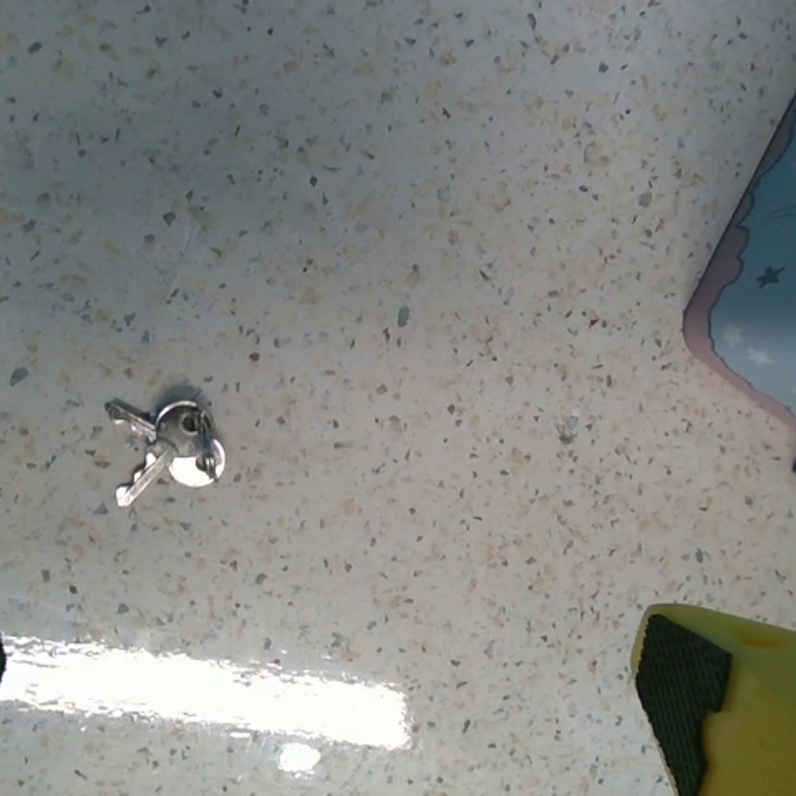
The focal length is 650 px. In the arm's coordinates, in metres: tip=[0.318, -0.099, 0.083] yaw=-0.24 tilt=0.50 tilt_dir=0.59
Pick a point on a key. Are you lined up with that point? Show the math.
Key: pixel (166, 448)
Spot straight below the gripper: (214, 504)
Gap right in the image ≈ -0.011 m
Gap up in the image ≈ 0.015 m
Image right, in the arm's axes = (cos(yaw), sin(yaw)) = (cos(-0.24), sin(-0.24)) = (0.971, -0.238)
Image up, in the arm's axes = (-sin(yaw), cos(yaw)) = (0.238, 0.971)
Move = gap right * image right + gap up * image up = -0.011 * (0.971, -0.238) + 0.015 * (0.238, 0.971) = (-0.007, 0.017) m
Target = tip + move = (0.318, -0.099) + (-0.007, 0.017) = (0.311, -0.082) m
Distance to move = sqrt((-0.007)^2 + 0.017^2) = 0.018 m
Lined up (within 0.02 m)? 0.018 < 0.02, so yes
